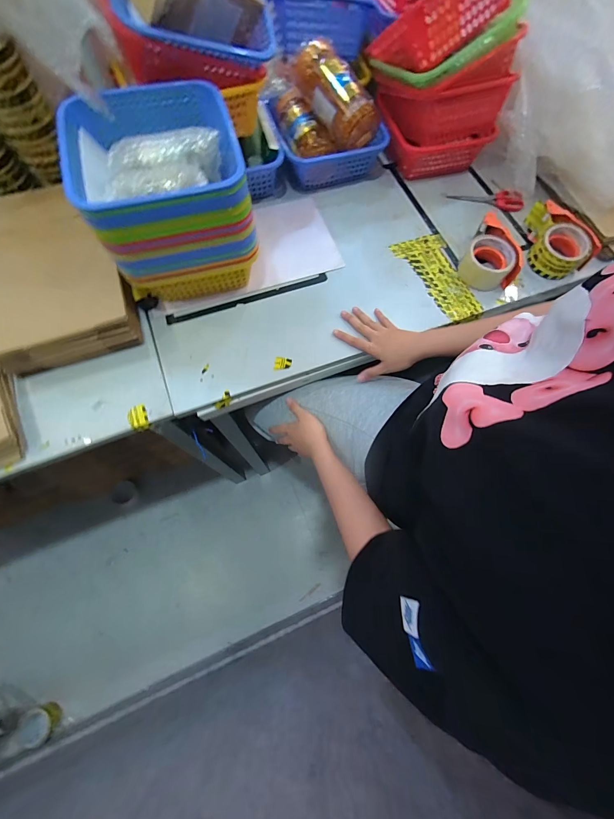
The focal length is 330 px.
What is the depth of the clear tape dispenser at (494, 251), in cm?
64.8
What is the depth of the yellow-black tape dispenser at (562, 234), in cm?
66.0
